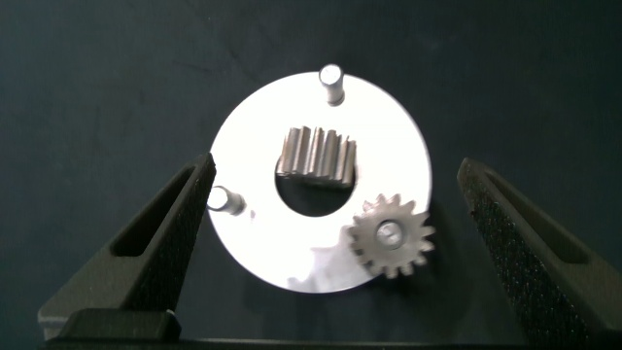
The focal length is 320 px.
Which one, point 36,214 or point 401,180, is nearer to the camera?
point 401,180

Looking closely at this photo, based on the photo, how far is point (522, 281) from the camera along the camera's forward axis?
3.30 inches

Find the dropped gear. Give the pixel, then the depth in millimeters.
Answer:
(318, 158), 165 millimeters

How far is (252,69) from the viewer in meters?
0.219

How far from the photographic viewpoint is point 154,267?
0.246 feet

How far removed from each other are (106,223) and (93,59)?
0.122 metres

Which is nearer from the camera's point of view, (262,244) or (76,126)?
(262,244)

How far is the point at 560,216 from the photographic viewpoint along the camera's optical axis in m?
0.183

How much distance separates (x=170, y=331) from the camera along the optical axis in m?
0.061

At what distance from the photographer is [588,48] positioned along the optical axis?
203mm

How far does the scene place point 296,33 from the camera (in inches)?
8.73

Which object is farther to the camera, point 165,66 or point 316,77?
point 165,66

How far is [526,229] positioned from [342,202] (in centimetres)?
11.4

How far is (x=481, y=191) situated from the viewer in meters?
0.104

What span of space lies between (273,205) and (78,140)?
0.149m

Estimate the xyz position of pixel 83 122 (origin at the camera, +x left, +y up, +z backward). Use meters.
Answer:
(0.161, 0.037, -0.221)

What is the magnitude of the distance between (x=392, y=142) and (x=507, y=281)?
0.113 metres

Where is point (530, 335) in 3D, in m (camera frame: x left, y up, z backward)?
(-0.057, -0.042, -0.081)

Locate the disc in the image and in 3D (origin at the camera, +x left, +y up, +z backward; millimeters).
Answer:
[390, 126], at (-49, 29, -193)
